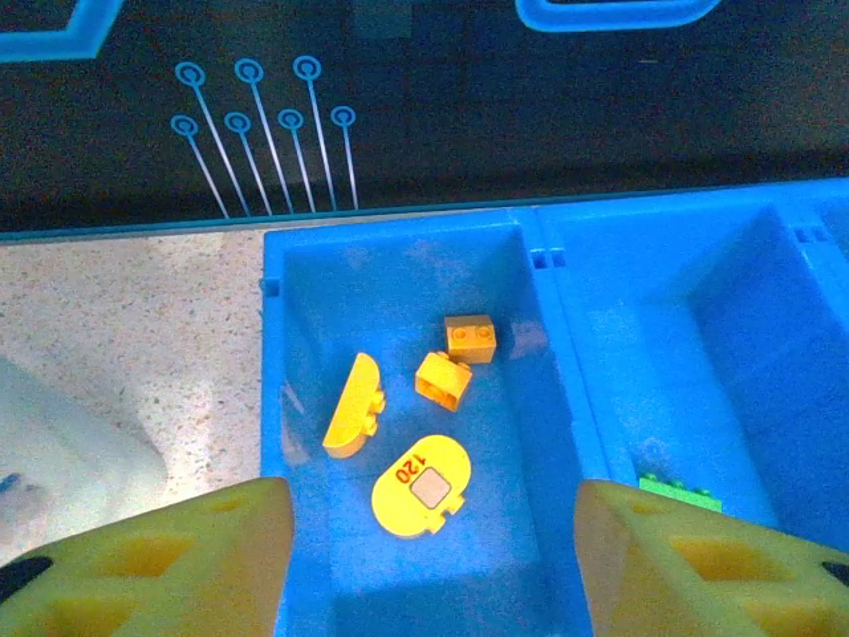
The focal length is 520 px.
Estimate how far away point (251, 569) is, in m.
0.075
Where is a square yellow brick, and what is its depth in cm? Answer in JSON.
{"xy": [470, 335], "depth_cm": 34.5}
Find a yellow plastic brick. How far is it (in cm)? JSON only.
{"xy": [426, 483], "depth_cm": 29.6}
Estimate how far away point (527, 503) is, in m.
0.323
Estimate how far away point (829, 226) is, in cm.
31.9
